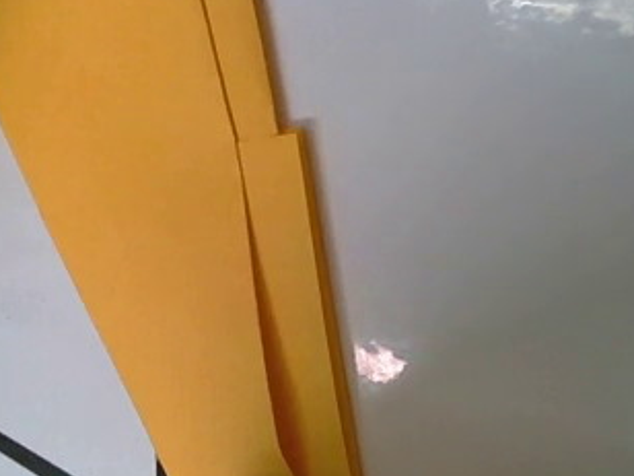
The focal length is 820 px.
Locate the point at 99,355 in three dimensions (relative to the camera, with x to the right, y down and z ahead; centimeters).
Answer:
(-2.9, 1.5, 10.4)

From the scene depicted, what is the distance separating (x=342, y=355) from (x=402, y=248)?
1.4cm

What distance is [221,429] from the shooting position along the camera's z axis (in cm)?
9.2

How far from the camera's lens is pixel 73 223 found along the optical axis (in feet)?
0.328

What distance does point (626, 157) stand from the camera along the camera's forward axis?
6.1 cm

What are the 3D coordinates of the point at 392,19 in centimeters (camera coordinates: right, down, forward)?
(0.6, -1.8, 7.0)

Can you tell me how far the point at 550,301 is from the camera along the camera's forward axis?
0.067 m

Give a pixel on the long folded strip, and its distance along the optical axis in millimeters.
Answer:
[149,188], 90 millimeters

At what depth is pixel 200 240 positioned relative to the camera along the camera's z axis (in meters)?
0.087

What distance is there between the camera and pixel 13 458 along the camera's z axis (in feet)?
0.409

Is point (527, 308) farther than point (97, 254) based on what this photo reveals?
No

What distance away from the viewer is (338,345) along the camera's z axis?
3.19 inches

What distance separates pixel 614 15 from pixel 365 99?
0.022m

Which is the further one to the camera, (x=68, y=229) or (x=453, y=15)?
(x=68, y=229)

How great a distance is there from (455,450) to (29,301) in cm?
6.5

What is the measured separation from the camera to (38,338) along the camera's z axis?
0.112 metres

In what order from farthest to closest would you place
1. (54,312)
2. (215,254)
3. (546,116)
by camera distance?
1. (54,312)
2. (215,254)
3. (546,116)
